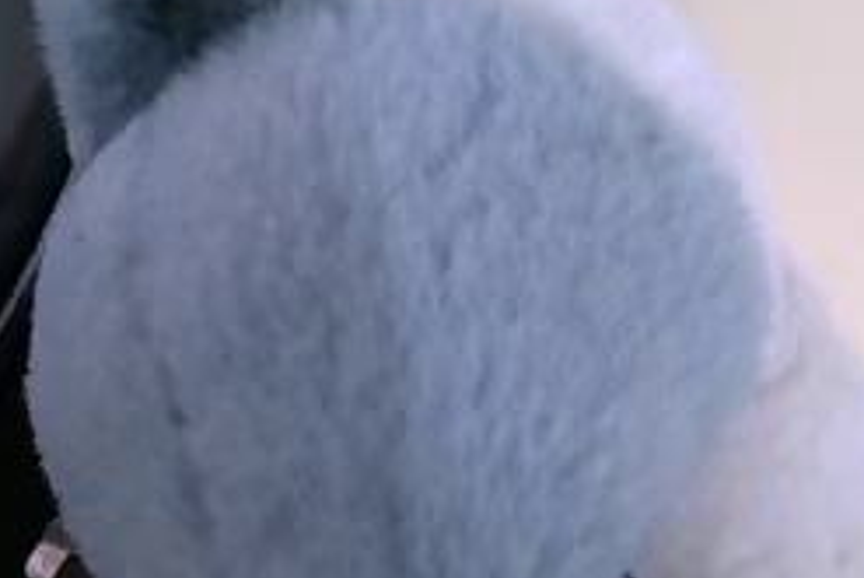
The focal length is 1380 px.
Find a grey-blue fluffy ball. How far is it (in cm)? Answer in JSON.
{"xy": [404, 397], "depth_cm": 6.4}
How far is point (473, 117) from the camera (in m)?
0.066
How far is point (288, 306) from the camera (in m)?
0.065
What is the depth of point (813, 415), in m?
0.090
